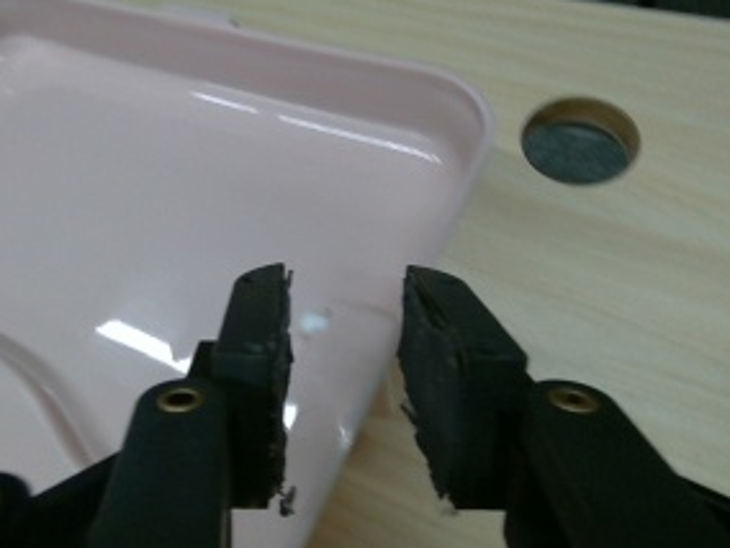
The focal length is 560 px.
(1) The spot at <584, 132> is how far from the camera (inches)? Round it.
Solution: It's about 11 inches away.
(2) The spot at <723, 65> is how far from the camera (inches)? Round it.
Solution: It's about 11 inches away.
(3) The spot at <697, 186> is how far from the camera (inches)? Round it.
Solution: It's about 10 inches away.
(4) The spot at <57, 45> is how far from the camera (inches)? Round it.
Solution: It's about 8 inches away.
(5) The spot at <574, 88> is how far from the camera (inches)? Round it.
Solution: It's about 11 inches away.
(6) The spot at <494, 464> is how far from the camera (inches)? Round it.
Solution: It's about 3 inches away.
